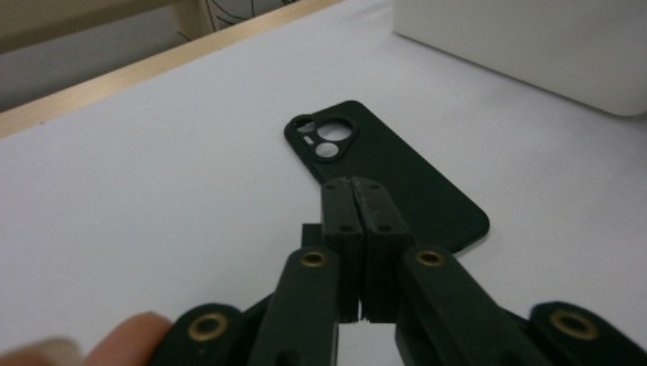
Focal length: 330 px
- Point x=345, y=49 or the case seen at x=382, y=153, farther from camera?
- Point x=345, y=49 is deeper.
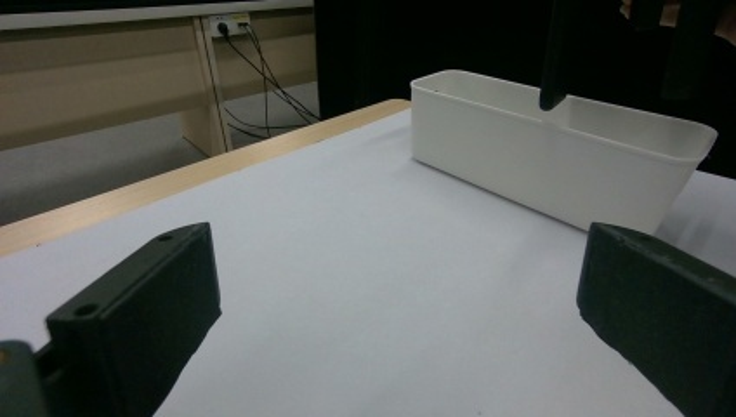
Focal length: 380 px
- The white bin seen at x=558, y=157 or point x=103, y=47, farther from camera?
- Point x=103, y=47 is deeper.
